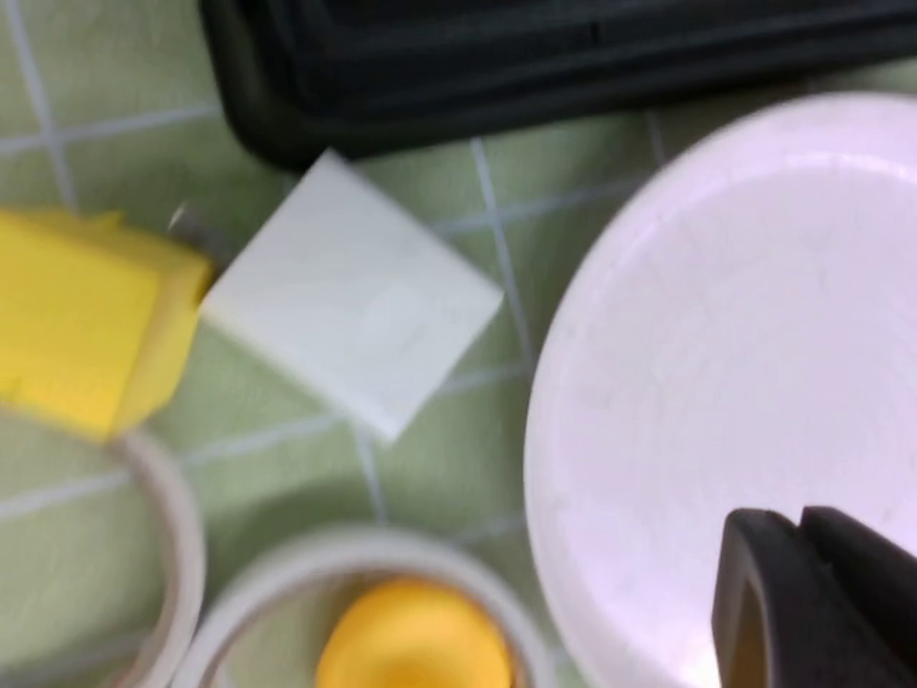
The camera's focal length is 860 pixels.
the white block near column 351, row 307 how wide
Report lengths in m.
roughly 0.059 meters
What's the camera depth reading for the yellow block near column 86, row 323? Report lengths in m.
roughly 0.181 meters
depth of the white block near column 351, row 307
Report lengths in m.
roughly 0.217 meters
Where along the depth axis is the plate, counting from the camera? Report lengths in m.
roughly 0.256 meters
